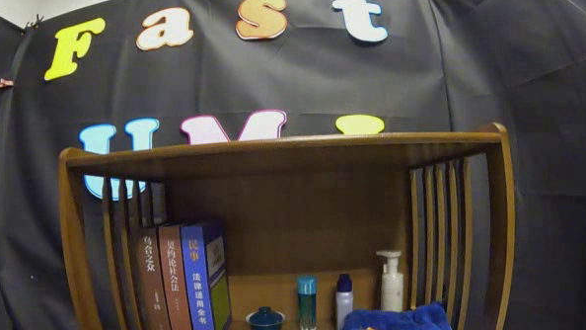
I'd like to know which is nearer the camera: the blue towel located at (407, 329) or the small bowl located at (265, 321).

The blue towel

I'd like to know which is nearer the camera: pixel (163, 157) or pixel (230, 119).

Pixel (163, 157)

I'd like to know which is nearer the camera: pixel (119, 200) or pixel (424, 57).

Pixel (119, 200)

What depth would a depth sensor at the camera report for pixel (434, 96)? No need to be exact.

112 centimetres

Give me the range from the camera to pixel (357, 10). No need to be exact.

120 centimetres

